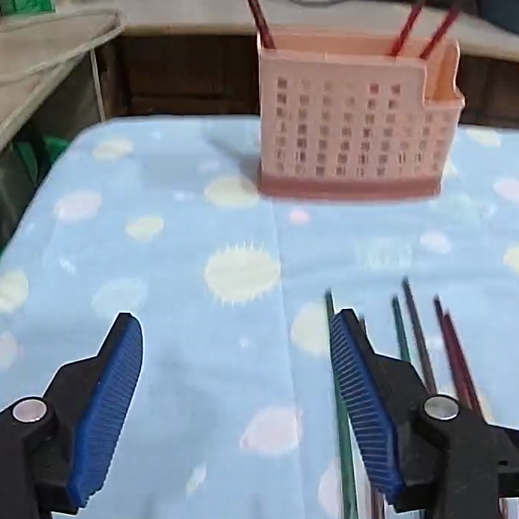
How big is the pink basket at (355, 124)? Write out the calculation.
Physical size ~ 15.5 cm
Edge pixels: (361, 34), (361, 199)
Size in pixels = 199 - 34 = 165 px
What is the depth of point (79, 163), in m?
0.493
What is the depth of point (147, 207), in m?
0.431
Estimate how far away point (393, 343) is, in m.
0.307
